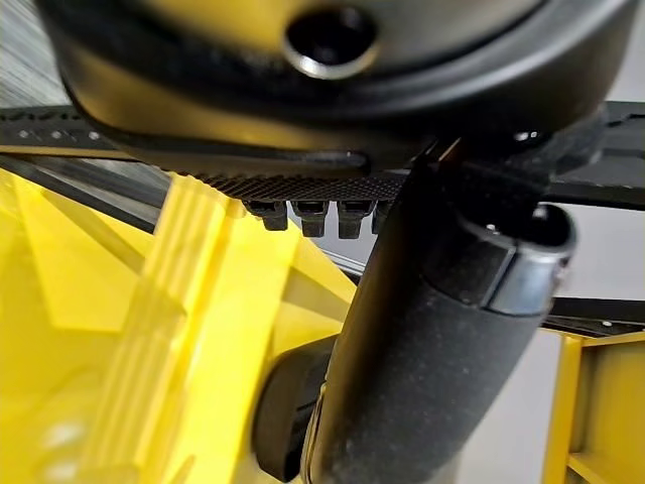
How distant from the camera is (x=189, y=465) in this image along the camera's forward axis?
0.226m

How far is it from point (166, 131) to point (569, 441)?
0.673 metres

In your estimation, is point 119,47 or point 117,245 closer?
point 119,47

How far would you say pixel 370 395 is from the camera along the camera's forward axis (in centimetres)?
7.4

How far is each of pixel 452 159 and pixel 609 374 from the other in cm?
58.8

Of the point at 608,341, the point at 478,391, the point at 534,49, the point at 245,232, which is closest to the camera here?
the point at 534,49

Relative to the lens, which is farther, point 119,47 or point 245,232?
point 245,232

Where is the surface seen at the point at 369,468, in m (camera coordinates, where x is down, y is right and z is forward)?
(0.058, 0.010, 0.083)

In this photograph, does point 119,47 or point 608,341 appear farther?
point 608,341

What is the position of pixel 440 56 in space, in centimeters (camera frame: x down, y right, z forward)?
(-2.7, 1.5, 4.2)

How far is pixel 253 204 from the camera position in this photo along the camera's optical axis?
129 millimetres

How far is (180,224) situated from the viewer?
22.6cm

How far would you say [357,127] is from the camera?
0.049 metres

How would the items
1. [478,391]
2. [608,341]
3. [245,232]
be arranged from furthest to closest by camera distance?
[608,341]
[245,232]
[478,391]

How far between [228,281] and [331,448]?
16.6 centimetres

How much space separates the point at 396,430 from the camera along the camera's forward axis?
0.244ft

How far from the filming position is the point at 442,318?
6.0 cm

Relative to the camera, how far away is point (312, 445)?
3.86 inches

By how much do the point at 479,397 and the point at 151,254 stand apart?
23.7 cm

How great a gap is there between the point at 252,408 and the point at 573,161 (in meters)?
0.320

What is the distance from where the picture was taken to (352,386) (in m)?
0.077

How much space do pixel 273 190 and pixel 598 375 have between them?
612mm

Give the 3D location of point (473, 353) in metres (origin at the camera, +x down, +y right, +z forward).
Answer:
(0.020, 0.028, 0.062)
